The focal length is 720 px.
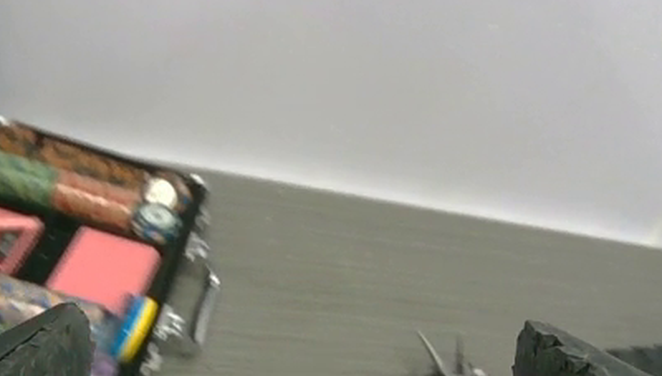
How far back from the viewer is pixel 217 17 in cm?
70.5

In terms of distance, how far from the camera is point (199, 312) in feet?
1.866

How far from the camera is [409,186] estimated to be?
861 millimetres

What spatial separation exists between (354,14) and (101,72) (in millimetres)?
258

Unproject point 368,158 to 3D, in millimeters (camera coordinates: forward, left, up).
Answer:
(828, -42, 33)

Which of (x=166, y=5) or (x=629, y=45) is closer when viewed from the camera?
(x=166, y=5)

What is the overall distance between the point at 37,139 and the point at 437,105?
0.421 metres

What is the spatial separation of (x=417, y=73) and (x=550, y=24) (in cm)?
15.0

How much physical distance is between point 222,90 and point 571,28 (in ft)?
1.248

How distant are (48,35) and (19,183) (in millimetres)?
170

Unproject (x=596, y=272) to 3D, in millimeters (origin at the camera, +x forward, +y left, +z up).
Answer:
(859, -319, -102)

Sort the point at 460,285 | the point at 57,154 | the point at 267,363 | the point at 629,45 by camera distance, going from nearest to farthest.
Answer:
the point at 267,363
the point at 57,154
the point at 460,285
the point at 629,45

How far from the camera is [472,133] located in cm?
83.8

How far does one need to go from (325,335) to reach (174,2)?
1.125 feet

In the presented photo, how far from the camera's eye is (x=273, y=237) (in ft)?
2.303

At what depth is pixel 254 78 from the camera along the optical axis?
74.8cm

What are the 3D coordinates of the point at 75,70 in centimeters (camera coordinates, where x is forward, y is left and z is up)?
(70.6, 25.1, 11.4)

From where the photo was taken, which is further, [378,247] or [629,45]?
[629,45]

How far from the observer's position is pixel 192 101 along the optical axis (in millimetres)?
748

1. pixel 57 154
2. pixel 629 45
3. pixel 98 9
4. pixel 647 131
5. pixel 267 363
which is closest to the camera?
pixel 267 363

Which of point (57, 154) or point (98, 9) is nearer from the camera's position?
point (57, 154)

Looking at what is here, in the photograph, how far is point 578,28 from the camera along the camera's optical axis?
0.792m

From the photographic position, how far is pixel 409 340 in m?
0.637
